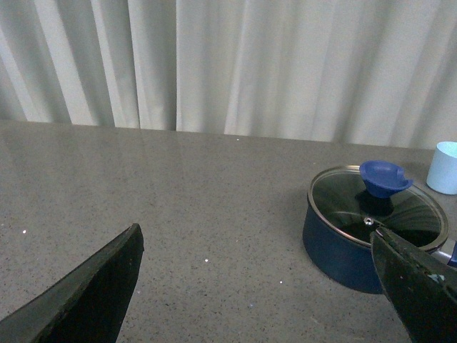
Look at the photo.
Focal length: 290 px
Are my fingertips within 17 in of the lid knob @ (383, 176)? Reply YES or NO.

YES.

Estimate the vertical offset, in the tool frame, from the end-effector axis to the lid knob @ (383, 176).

4.3 in down.

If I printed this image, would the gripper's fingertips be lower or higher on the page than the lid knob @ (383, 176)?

Lower.

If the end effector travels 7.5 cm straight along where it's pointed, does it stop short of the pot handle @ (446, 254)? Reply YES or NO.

YES.

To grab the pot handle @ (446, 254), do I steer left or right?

right

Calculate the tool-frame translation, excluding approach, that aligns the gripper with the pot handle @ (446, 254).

9.6 in right / 6.8 in down.

